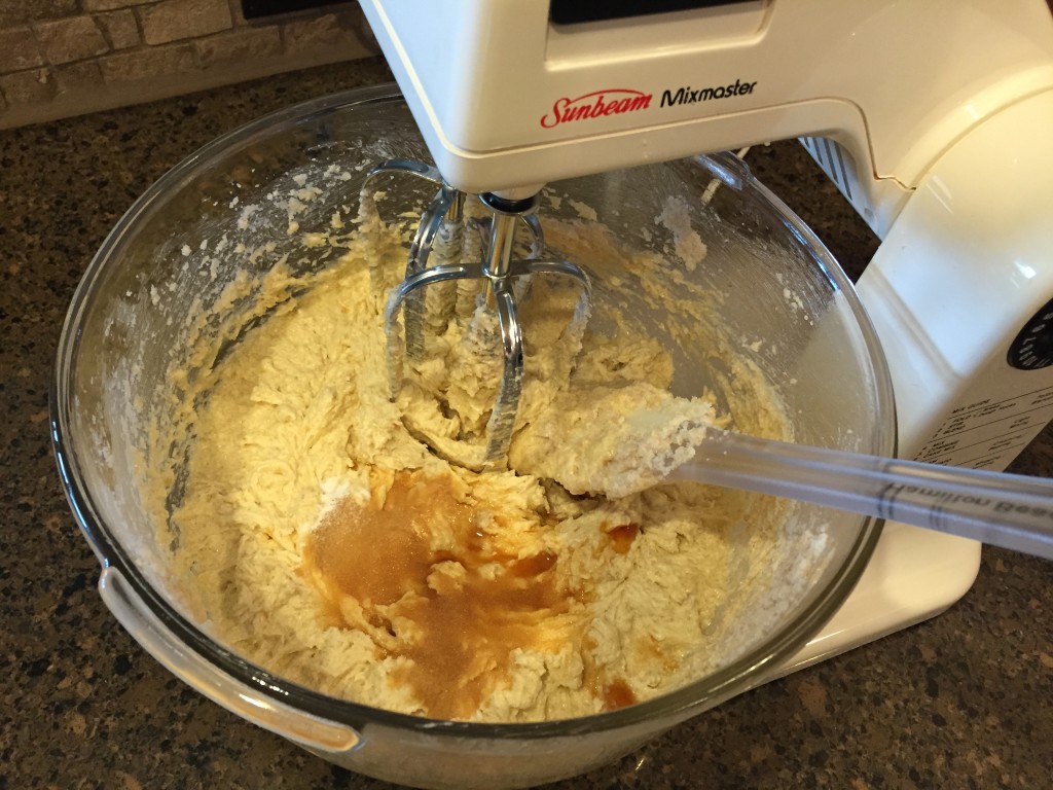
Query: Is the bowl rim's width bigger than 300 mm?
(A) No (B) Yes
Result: (A) No
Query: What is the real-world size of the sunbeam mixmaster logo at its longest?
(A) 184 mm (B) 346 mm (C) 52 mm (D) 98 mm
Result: (C) 52 mm
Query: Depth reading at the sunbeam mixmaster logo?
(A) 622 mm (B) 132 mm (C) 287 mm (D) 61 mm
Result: (C) 287 mm
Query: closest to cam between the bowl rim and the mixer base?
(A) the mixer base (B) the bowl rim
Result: (B) the bowl rim
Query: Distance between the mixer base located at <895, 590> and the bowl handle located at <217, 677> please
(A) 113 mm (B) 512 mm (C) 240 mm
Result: (C) 240 mm
